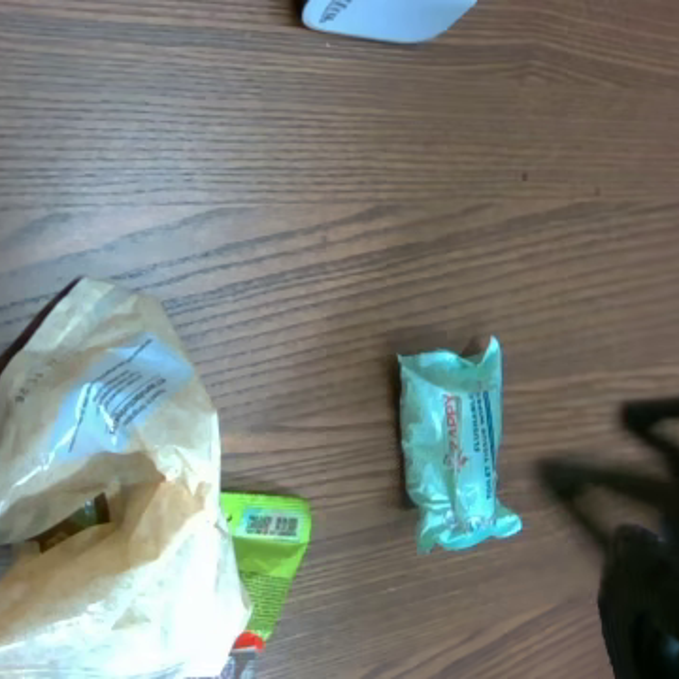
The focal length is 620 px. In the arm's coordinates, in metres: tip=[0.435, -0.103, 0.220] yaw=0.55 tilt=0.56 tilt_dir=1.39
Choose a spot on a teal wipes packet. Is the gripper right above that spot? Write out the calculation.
Teal wipes packet: pixel (447, 380)
Spot straight below the gripper: (110, 408)
Gap right in the picture ≈ 0.195 m
Gap up in the picture ≈ 0.001 m
Picture right, in the arm's axes = (cos(yaw), sin(yaw)) = (cos(0.55), sin(0.55)) = (0.853, 0.523)
Picture up, in the arm's axes = (-sin(yaw), cos(yaw)) = (-0.523, 0.853)
Move = gap right × picture right + gap up × picture up = 0.195 × (0.853, 0.523) + 0.001 × (-0.523, 0.853) = (0.166, 0.103) m
Target = tip + move = (0.435, -0.103) + (0.166, 0.103) = (0.601, 0.000) m
Distance to move = √(0.166² + 0.103²) = 0.195 m
Lined up (within 0.02 m)? 0.195 ≥ 0.02, so no
